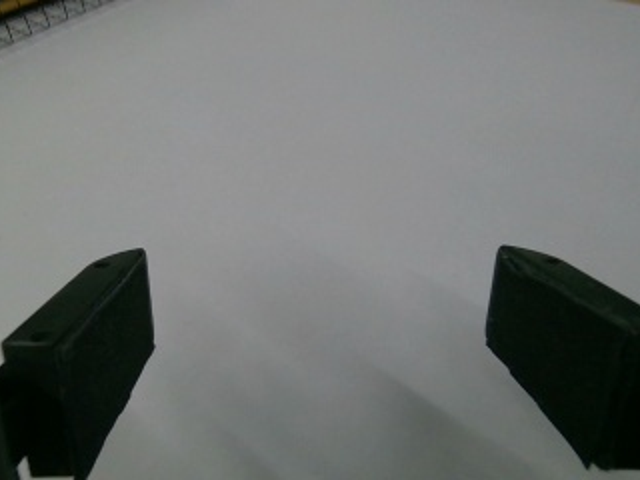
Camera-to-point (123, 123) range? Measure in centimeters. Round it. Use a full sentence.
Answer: Point (123, 123) lies at roughly 21 cm from the camera.
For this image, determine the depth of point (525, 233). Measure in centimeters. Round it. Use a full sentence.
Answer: From the viewpoint of this photo, point (525, 233) is 17 cm away.
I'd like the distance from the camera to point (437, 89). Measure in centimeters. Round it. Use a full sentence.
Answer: The camera sees point (437, 89) at a depth of 23 cm.
